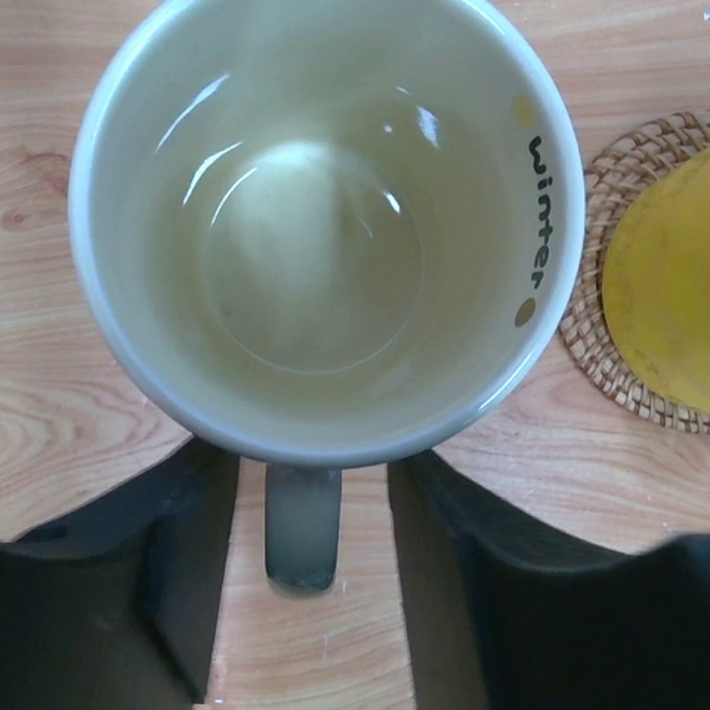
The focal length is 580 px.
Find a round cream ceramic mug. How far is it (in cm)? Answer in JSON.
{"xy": [327, 193], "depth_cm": 14.3}
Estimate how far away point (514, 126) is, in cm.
9.6
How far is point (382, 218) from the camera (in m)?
0.143
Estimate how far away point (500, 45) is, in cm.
8.8
